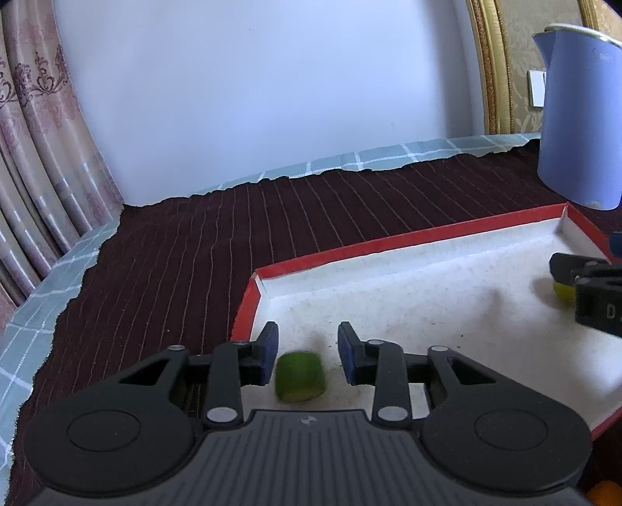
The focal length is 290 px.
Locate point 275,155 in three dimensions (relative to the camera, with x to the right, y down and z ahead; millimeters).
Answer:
(-95, -296, 797)

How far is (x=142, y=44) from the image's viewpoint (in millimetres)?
587

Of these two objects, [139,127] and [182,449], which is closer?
[182,449]

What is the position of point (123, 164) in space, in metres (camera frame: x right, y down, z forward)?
(-0.675, -0.344, 0.864)

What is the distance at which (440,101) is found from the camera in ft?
2.028

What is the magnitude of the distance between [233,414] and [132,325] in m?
0.285

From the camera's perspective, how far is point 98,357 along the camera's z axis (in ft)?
0.817

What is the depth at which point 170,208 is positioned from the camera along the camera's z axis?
1.725 ft

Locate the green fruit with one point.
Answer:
[298, 376]

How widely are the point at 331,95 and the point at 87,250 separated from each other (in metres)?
0.705

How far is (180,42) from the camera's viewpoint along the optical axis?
591 millimetres

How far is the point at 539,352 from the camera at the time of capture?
0.148 meters

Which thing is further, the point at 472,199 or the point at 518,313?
the point at 472,199

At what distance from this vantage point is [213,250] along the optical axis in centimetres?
35.5

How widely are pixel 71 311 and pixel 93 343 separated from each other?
0.123 metres

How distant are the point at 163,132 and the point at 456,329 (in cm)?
93.9

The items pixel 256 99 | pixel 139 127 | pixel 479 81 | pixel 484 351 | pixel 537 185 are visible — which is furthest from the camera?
pixel 139 127

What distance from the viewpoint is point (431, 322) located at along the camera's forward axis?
0.649 ft
